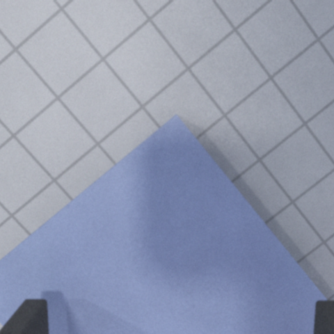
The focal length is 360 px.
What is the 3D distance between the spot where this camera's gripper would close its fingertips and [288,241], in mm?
42

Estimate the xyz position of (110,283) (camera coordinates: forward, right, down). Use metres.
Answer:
(0.109, -0.017, 0.035)

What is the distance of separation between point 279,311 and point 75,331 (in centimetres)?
6.3

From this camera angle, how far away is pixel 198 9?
0.10m

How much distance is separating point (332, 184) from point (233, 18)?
0.193 feet

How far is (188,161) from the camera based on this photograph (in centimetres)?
10.2

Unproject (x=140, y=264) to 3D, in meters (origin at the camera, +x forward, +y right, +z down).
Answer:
(0.108, -0.008, 0.029)

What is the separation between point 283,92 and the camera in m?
0.11

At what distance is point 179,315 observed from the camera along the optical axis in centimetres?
11.0

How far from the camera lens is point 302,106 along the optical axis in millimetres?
107

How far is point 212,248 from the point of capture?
10.6cm

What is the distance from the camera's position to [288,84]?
10.6cm

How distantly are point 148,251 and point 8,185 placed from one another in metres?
0.05

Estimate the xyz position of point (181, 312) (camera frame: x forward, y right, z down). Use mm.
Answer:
(110, 4, 45)

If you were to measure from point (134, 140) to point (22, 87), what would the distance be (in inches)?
1.41

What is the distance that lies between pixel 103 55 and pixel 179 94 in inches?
0.96

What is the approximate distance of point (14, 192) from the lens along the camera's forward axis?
11.3 cm

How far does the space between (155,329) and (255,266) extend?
0.120 feet

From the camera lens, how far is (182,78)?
0.348 ft
